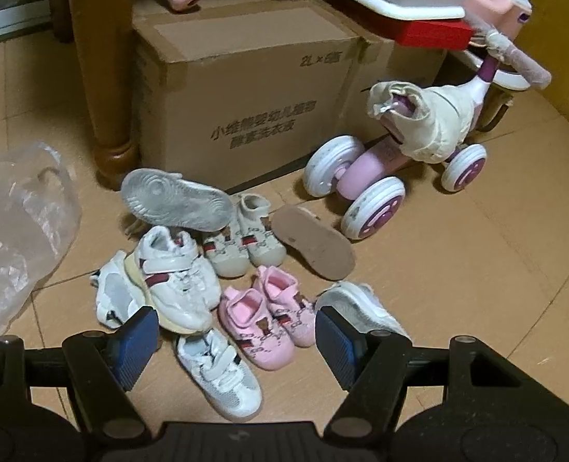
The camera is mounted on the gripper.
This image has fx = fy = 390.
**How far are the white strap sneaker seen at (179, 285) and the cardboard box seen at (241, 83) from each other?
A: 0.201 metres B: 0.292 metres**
B

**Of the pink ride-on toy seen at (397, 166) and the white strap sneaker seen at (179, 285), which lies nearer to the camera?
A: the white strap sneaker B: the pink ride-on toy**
A

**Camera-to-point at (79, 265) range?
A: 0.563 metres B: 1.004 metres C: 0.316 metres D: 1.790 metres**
A

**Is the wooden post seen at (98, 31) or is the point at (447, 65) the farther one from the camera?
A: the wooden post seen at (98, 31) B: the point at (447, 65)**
B

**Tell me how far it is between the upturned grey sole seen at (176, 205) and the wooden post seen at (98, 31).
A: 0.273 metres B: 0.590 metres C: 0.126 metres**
A

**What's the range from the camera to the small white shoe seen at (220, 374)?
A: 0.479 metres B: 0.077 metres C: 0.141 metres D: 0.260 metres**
A

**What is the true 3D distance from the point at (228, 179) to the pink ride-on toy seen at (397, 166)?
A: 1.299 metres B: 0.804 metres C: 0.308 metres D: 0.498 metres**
C

